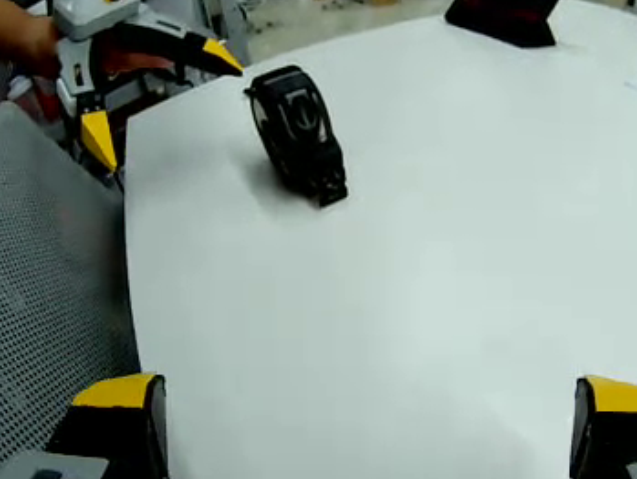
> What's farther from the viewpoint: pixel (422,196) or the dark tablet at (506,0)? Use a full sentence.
Between pixel (422,196) and the dark tablet at (506,0), the object deeper in the scene is the dark tablet at (506,0).
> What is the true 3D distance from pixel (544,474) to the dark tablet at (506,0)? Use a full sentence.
The dark tablet at (506,0) lies at a distance from pixel (544,474) of about 65.8cm.
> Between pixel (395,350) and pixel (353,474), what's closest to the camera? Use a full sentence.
Between pixel (395,350) and pixel (353,474), the one more in the foreground is pixel (353,474).
